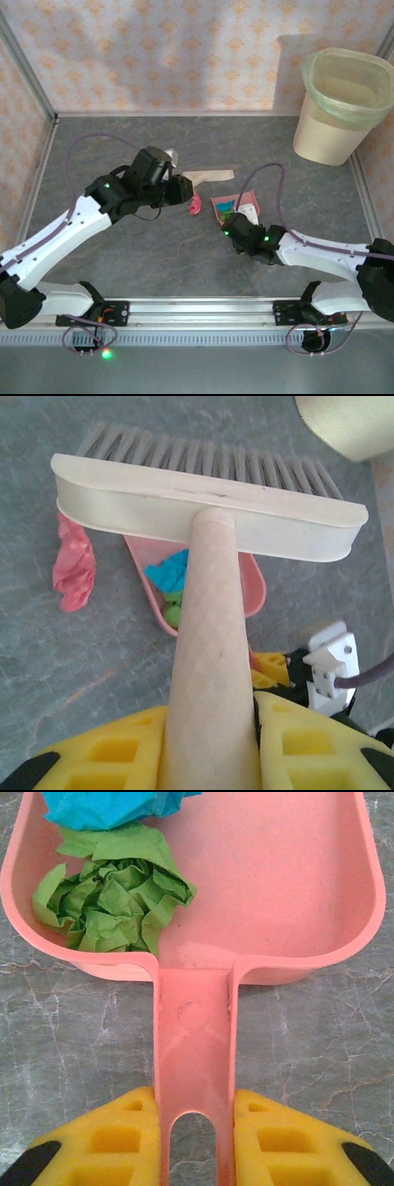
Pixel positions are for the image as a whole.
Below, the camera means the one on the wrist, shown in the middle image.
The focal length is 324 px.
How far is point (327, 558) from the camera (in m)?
0.163
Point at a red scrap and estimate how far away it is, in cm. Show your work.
Position in the image: (74, 564)
Endpoints: (55, 562), (95, 562)
Size in the image = 95 - 55 = 40 px
Actual size ≈ 3.4 cm
Depth = focal length · actual size / size in the image = 324 · 3.4 / 40 = 27.5 cm
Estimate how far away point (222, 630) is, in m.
0.093
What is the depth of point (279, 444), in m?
0.474
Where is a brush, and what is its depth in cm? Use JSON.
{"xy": [205, 507], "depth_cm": 14.3}
